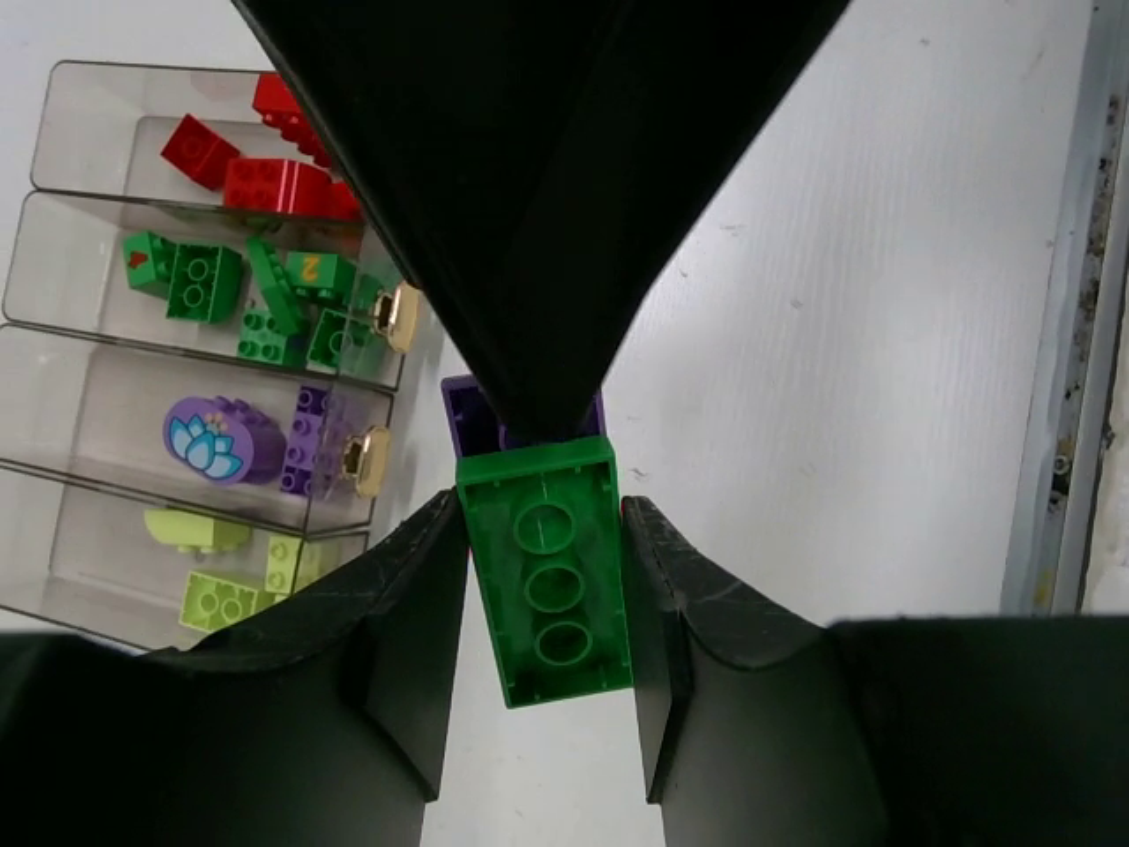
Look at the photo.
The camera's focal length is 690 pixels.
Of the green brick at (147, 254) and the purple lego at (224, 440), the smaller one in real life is the green brick.
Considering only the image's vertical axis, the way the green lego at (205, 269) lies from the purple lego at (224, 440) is up.
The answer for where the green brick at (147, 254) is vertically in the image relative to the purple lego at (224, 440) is up.
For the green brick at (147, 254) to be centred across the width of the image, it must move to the right.
